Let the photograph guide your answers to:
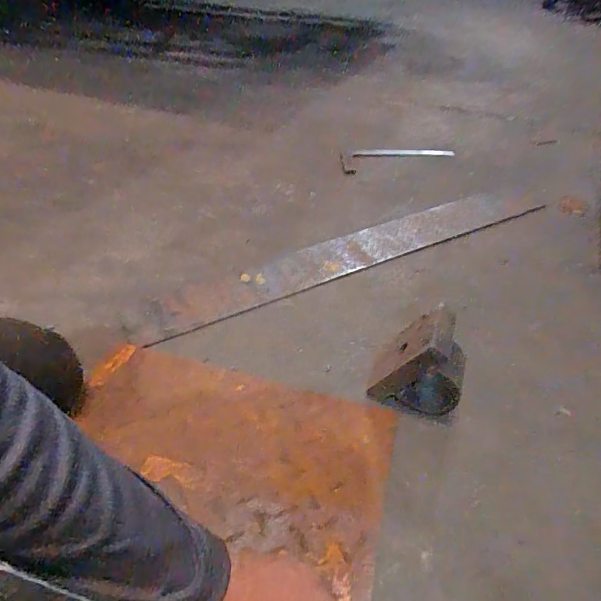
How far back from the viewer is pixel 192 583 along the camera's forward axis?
0.893 feet

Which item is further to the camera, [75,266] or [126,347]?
[75,266]

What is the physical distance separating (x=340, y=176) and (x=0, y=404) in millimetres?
919

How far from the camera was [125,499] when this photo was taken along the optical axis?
273 millimetres

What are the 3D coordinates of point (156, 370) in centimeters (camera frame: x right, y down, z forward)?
(-19.7, 9.6, 58.7)

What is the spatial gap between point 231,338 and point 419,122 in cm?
117.6

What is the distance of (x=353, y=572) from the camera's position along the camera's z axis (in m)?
0.407

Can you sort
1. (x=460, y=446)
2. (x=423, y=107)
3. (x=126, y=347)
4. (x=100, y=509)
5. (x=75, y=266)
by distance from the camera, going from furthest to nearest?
(x=423, y=107)
(x=75, y=266)
(x=126, y=347)
(x=460, y=446)
(x=100, y=509)

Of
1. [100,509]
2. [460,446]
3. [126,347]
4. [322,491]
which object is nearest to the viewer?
[100,509]

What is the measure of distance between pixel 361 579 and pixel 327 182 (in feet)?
2.772

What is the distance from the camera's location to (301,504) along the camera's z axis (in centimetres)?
45.4

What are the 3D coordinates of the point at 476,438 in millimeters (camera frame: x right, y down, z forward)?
(215, 169, 525)

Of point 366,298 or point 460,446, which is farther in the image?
point 366,298

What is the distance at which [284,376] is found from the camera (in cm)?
58.3

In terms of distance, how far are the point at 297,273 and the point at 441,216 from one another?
0.338 metres

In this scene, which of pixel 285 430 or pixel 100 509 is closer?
pixel 100 509

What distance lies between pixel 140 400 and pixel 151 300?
0.663 feet

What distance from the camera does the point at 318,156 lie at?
3.566ft

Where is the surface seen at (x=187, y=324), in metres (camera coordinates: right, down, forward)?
(-0.173, 0.037, 0.657)

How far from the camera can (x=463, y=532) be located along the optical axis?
43.8 centimetres

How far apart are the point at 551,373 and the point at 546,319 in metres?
0.104

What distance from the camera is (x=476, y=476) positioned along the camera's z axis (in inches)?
19.11

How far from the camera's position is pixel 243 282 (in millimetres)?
727
